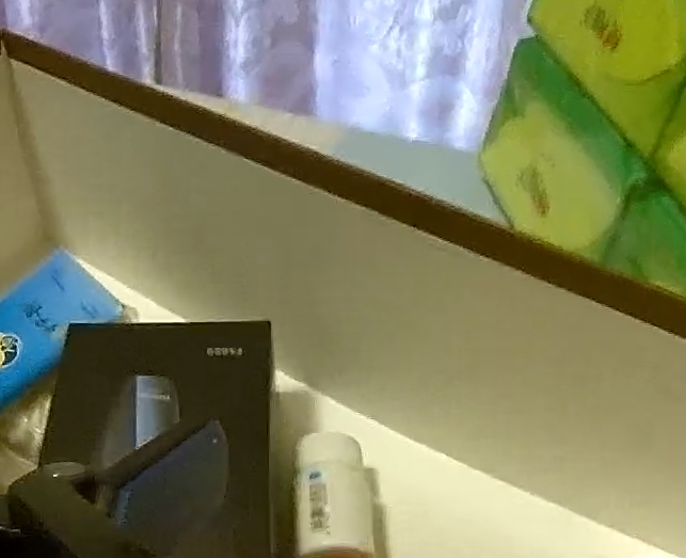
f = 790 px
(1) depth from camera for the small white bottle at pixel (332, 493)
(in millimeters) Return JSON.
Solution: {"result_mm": 262}
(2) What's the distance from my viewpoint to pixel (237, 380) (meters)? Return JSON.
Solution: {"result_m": 0.27}
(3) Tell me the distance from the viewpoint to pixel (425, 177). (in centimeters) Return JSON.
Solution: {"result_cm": 45}
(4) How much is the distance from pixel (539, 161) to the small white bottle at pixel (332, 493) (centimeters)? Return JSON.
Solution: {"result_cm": 19}
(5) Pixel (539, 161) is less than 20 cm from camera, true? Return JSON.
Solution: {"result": false}
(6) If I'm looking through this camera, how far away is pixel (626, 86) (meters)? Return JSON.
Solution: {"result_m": 0.30}
